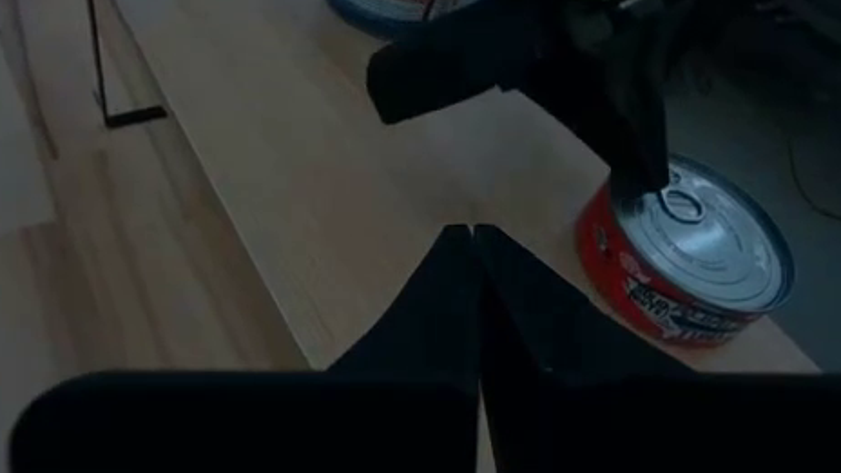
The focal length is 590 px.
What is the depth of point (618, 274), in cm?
24.3
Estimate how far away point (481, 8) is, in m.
0.220
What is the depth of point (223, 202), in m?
0.234
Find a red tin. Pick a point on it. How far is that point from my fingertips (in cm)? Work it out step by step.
Where the fingertips would meet: pixel (469, 251), depth: about 10.9 cm
Red tin: pixel (700, 254), depth: about 24.3 cm
Ahead = object depth - fingertip depth = 24.3 - 10.9 = 13.4 cm
Right of the fingertips: about 10.9 cm
Down from the fingertips: about 2.5 cm
Distance = sqrt(ahead^2 + right^2 + down^2) = sqrt(13.4^2 + 10.9^2 + 2.5^2) = 17.5 cm
